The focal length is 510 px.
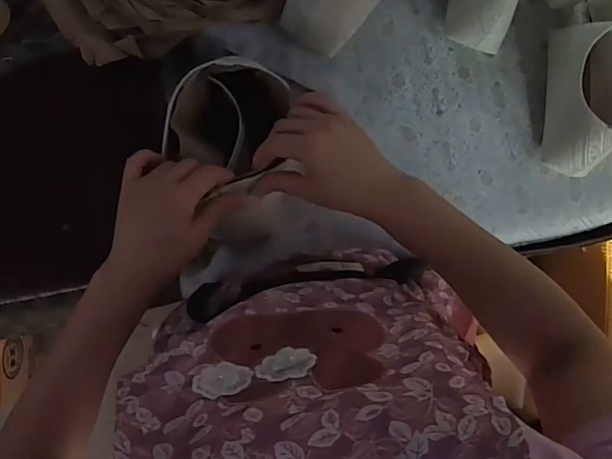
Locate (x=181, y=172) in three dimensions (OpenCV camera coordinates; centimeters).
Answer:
(-10.5, -4.8, 41.6)

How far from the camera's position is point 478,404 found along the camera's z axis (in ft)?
0.800

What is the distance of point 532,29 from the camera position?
2.115ft

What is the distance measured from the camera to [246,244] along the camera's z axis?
58.8 centimetres

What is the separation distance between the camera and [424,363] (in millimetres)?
282

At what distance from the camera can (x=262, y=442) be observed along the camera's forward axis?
0.228 metres

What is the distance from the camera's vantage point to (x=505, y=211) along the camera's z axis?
0.631 metres

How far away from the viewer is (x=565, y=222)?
0.655 m

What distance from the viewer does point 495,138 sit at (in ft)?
2.074

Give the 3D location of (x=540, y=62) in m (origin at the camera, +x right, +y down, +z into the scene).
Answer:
(0.347, -0.232, 0.646)

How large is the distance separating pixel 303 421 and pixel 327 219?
36.6 cm

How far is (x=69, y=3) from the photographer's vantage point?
517mm

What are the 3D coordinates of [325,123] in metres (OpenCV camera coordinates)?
(0.017, -0.088, 0.414)
